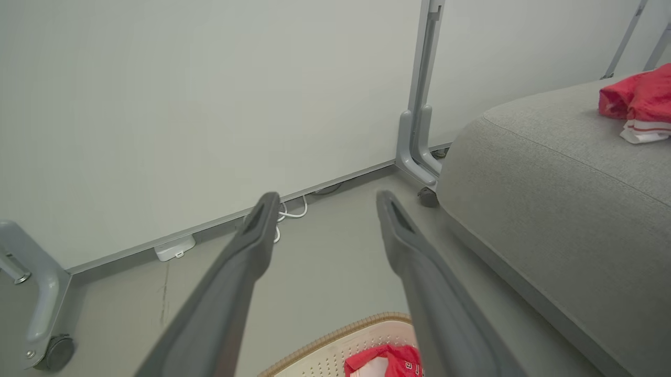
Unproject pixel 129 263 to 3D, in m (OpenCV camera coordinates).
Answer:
(-0.543, 0.219, 0.655)

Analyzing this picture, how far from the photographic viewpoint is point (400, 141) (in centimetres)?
81.5

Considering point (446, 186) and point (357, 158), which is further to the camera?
point (357, 158)

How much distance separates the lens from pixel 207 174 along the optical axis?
588mm

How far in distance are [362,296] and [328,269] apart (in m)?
0.10

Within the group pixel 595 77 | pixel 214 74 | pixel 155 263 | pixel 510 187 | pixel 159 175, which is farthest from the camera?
pixel 595 77

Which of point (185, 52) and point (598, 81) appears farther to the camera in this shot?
point (598, 81)

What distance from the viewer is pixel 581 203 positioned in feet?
1.11

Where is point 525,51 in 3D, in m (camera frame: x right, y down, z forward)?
(0.639, -0.434, 0.836)

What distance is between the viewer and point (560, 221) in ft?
1.20

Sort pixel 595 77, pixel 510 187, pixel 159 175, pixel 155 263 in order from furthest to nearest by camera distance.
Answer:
pixel 595 77 → pixel 155 263 → pixel 159 175 → pixel 510 187

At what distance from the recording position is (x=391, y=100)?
0.71 metres

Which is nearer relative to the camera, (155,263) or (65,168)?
(65,168)

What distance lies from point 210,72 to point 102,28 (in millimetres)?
167

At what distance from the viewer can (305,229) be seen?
2.384 feet

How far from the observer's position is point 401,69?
2.214ft

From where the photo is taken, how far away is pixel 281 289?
583 millimetres

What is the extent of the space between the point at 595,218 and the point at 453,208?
257 millimetres

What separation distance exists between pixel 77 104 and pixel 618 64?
1988 millimetres

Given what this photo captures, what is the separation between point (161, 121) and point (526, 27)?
3.441 ft

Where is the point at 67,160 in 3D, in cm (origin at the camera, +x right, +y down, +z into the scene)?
(-49.4, -3.7, 44.9)

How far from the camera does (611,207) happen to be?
1.021 feet

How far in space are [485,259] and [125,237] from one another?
0.81m
